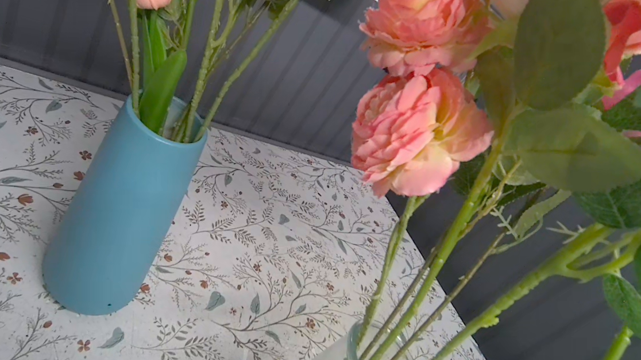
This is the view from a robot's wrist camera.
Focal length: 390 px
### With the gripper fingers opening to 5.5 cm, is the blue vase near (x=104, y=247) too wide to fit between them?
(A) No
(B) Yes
B

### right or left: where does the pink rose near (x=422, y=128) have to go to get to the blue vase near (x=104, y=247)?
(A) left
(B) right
A

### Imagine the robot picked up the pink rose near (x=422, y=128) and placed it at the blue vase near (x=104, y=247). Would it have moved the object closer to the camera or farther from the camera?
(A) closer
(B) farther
B

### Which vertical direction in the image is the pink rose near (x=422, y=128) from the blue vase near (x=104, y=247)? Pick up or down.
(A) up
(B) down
A

